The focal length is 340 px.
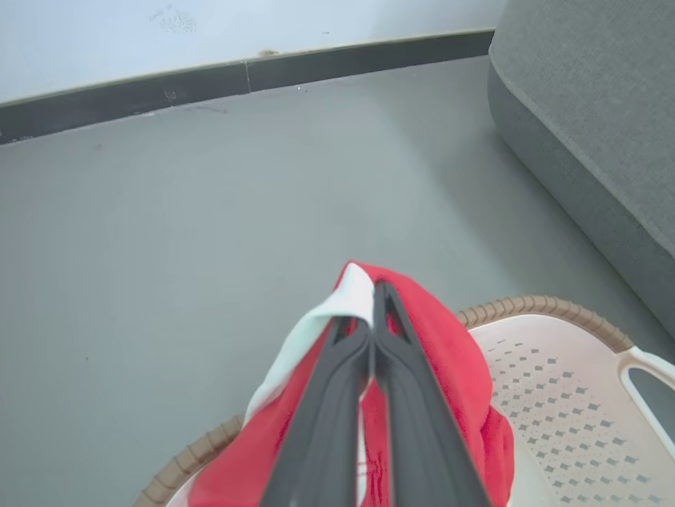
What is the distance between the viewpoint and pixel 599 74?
0.289 m

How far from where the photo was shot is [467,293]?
360mm

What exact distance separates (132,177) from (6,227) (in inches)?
5.75

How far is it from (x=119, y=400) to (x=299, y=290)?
0.203 metres

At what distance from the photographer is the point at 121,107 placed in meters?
0.516

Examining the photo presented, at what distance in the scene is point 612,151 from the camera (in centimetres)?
29.5

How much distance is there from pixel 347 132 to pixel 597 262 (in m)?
0.409

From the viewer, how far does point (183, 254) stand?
425mm

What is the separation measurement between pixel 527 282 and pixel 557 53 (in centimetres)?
24.1

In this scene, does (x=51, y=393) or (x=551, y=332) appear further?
(x=51, y=393)

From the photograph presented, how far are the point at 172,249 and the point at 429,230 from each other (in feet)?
1.008

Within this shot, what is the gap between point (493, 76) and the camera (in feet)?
1.320

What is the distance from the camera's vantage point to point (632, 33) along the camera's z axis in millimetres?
257

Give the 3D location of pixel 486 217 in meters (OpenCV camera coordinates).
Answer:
(0.192, -0.046, 0.423)

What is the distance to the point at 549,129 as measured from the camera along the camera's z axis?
352 mm

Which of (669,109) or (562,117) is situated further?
(562,117)

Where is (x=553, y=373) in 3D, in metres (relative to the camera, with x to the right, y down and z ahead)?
(0.156, 0.087, 0.226)

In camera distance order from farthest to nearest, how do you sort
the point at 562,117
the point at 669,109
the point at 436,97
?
the point at 436,97 > the point at 562,117 > the point at 669,109

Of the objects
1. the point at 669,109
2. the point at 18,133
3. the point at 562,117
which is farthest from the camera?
the point at 18,133

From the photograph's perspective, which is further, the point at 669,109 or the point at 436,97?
the point at 436,97

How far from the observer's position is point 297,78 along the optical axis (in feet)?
1.944

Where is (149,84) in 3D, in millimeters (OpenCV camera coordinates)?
(-260, -235, 509)

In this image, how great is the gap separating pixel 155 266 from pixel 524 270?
1.409 ft
